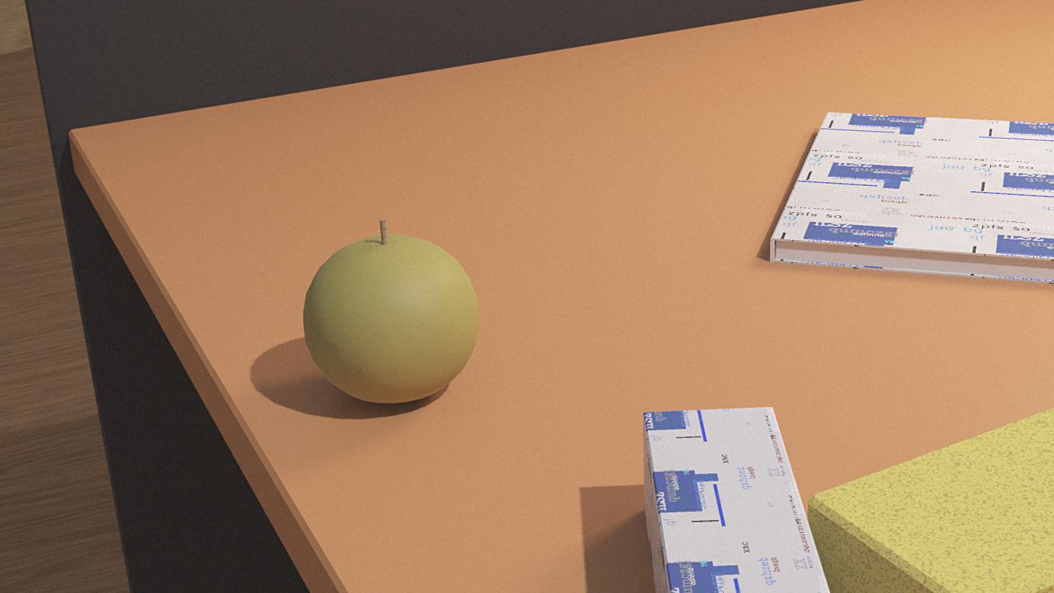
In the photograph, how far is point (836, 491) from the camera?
483mm

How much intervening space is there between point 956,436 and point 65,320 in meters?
1.93

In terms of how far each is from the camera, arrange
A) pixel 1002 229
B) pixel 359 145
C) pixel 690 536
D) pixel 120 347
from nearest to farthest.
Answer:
pixel 690 536 < pixel 1002 229 < pixel 359 145 < pixel 120 347

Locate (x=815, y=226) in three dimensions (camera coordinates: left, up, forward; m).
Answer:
(-0.139, 0.033, 0.749)

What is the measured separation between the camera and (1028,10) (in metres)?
1.15

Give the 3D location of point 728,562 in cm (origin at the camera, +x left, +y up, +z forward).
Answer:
(-5.8, -7.6, 44.8)

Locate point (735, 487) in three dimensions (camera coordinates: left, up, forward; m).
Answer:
(-0.065, -0.059, 0.485)

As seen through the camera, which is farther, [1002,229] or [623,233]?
[623,233]

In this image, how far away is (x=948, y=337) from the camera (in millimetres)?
662

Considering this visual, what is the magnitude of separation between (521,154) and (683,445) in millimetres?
418

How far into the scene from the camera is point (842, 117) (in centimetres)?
90.0

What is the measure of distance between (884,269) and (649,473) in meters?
0.26

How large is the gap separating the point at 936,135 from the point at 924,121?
0.085 feet

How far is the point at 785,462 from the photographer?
49.7cm

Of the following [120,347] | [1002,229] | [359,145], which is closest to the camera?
[1002,229]

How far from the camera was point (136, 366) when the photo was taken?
3.486ft

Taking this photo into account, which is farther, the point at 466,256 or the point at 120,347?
the point at 120,347

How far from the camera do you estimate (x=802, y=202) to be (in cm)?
78.0

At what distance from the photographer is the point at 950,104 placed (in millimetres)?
952

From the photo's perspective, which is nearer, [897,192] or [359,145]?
[897,192]

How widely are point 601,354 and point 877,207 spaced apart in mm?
190

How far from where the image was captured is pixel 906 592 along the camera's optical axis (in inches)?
17.61

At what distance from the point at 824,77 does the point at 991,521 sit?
0.59 meters
